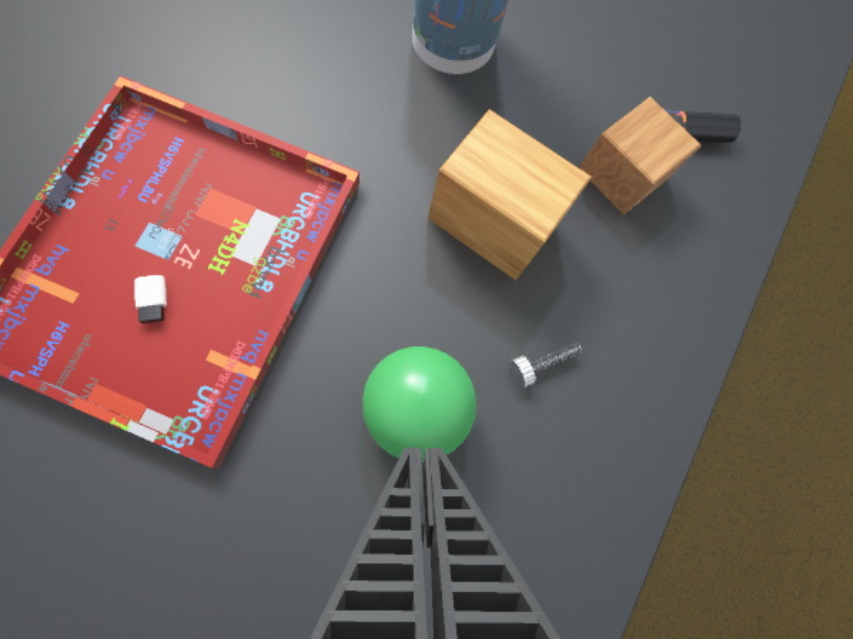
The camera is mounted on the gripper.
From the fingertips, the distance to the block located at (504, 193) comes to 22.8 centimeters.
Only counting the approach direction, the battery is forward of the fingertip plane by 32.4 centimeters.
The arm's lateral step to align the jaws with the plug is 16.4 centimeters to the left.
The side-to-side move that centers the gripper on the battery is 22.5 centimeters to the right.
